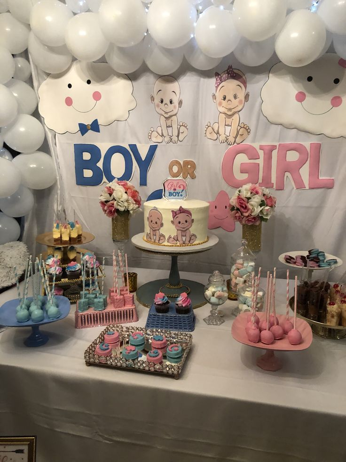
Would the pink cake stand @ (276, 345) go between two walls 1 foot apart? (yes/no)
yes

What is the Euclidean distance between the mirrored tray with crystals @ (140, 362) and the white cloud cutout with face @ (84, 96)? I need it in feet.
4.5 feet

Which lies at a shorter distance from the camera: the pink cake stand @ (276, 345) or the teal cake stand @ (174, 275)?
the pink cake stand

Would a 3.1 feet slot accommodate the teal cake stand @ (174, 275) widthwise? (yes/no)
yes

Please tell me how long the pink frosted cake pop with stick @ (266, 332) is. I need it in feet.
0.7 feet

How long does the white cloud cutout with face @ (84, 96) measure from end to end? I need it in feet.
1.5 feet

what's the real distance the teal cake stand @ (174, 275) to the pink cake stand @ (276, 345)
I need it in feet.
2.3 feet

